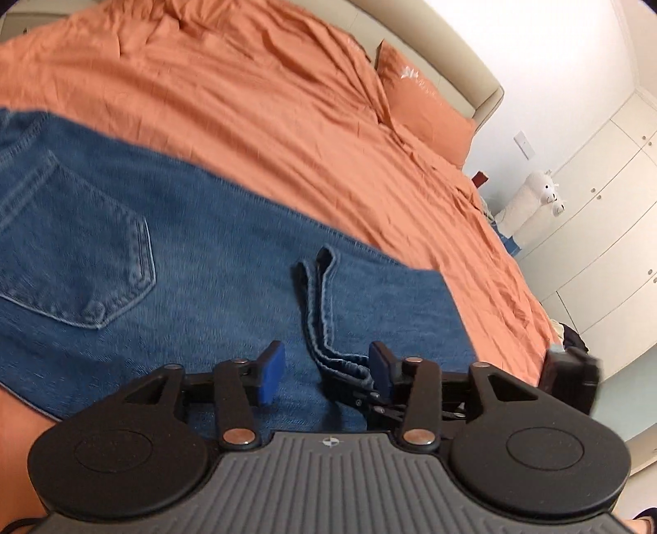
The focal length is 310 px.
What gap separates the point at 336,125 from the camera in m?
0.682

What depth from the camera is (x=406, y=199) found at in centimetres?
65.3

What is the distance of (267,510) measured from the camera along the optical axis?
40mm

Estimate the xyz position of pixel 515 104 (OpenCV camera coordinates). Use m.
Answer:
(1.235, -1.126, 1.496)

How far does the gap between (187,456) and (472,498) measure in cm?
5.7

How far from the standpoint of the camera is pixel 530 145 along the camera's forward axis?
1.801 m

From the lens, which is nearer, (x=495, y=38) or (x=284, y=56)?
(x=284, y=56)

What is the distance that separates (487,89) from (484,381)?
6.062ft

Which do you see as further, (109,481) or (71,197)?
(71,197)

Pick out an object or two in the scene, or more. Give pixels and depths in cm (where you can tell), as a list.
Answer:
- beige headboard (472, 62): 117.7 cm
- hem cuff (325, 312)
- plush toy (534, 201): 168.9 cm
- orange pillow (423, 107): 110.8 cm

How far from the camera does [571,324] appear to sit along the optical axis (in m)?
1.788

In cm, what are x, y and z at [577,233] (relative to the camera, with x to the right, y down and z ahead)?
(203.5, -33.4, 186.1)

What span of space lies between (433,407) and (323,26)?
42.67 inches

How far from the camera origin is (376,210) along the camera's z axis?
0.509m

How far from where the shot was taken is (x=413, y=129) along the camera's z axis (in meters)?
1.124

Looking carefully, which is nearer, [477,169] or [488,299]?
[488,299]

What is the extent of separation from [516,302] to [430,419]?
0.801 m

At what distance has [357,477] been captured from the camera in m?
0.049
